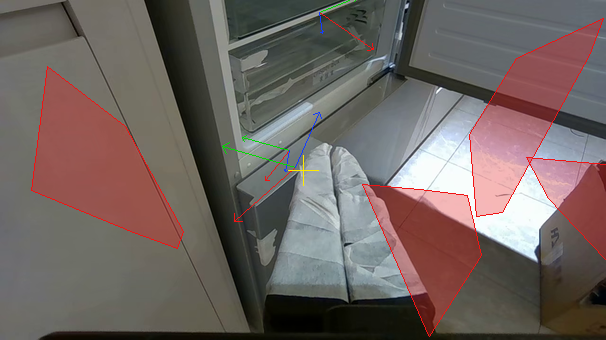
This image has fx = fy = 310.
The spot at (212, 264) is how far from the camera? 66.9 cm.
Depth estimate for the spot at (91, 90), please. 32.8 cm.
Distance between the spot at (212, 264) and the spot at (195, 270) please 4.6 cm.
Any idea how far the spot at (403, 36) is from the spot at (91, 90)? 65.2 cm.
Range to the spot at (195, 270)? 62.9 cm.
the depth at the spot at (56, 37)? 28.5 cm.
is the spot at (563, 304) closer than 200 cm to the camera Yes.
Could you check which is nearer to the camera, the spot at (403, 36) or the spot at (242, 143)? The spot at (242, 143).
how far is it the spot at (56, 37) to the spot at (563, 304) 140.5 cm.
